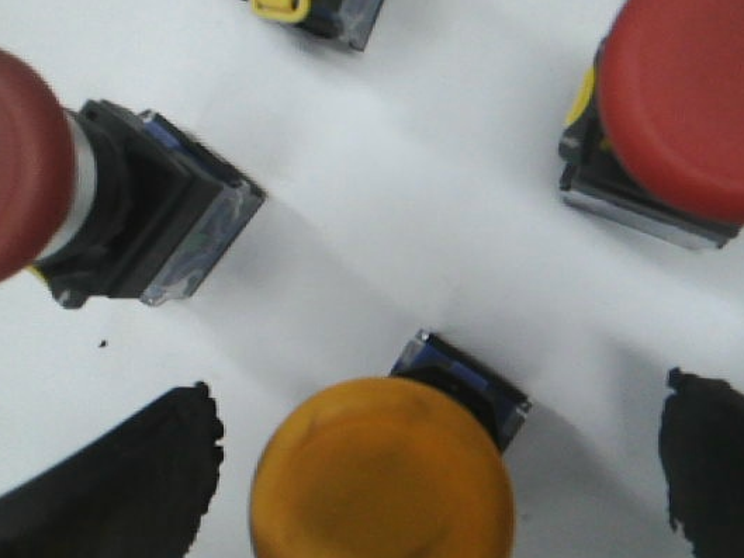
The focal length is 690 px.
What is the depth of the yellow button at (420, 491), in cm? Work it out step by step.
True span ≈ 3.7 cm
Opposite edges: (256, 470), (514, 503)
Span in the image = √((514 - 256)² + (503 - 470)²) = 260 px
Depth = focal length × true span / span in the image = 690 × 3.7 / 260 = 9.8 cm
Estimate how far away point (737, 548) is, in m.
0.089
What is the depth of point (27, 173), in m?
0.101
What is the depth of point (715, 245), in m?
0.142
